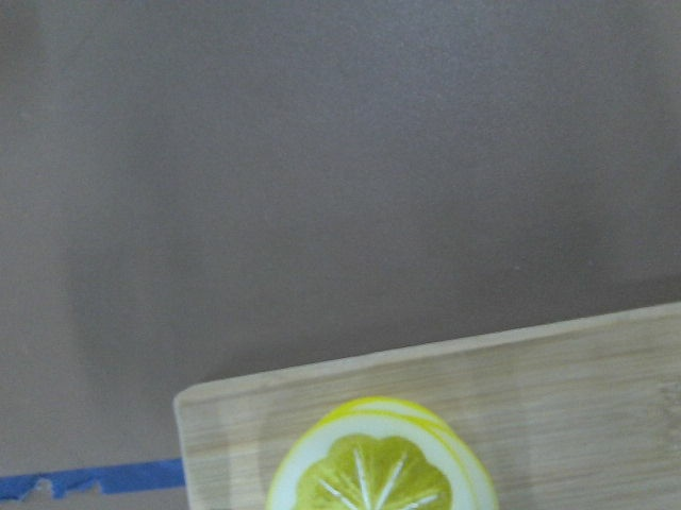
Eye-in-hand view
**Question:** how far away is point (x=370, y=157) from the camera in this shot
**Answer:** 6.9 in

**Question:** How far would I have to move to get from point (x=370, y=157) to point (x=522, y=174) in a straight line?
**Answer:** 2.1 in

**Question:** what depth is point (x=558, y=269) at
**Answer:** 6.6 in

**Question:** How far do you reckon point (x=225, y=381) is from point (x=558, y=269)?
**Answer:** 4.7 in

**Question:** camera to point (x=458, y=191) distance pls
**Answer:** 6.8 in

